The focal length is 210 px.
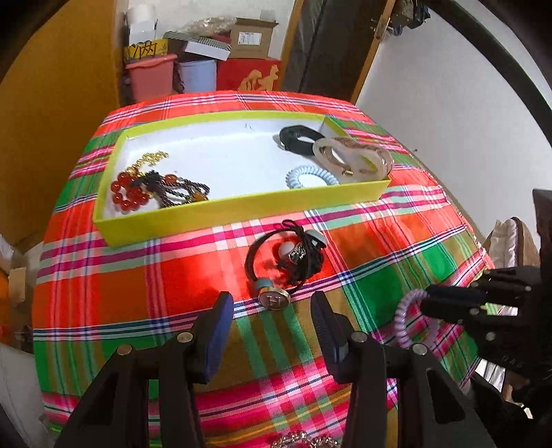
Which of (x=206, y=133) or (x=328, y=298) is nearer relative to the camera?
(x=328, y=298)

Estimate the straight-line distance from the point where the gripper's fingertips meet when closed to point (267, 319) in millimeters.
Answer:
19

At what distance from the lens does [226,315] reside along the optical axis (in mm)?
101

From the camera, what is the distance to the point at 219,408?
0.311ft

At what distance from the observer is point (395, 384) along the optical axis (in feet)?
0.376

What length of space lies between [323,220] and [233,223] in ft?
0.265

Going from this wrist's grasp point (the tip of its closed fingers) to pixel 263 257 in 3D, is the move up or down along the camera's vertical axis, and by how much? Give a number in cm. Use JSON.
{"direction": "up", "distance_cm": 2.2}

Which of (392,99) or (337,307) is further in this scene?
(392,99)

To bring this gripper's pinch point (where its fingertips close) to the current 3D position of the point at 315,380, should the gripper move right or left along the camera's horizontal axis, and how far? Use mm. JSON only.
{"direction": "right", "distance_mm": 27}

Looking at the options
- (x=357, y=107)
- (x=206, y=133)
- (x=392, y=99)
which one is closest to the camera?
(x=206, y=133)

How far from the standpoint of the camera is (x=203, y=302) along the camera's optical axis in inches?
5.20

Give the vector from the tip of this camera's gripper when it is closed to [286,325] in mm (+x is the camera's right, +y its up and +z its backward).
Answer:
(9, -22, -3)

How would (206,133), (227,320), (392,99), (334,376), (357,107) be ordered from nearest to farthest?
(334,376)
(227,320)
(206,133)
(392,99)
(357,107)

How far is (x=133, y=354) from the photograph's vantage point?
61 mm

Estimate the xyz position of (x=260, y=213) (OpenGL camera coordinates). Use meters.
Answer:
(-0.011, 0.022, -0.171)

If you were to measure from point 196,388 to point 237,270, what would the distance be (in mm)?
88

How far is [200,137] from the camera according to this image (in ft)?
0.758

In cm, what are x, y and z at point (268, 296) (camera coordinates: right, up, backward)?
(-0.3, -3.6, -13.3)

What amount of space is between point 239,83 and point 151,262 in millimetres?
1180

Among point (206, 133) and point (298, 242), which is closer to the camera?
point (298, 242)

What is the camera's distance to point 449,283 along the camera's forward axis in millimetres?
178

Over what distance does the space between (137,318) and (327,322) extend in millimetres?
120

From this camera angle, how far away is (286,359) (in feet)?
0.395

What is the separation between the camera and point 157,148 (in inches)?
8.23

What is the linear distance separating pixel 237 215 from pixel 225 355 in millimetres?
102

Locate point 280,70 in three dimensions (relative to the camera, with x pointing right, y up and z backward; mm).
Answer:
(42, 1021, -964)

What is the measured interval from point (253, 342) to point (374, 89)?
218.8 centimetres
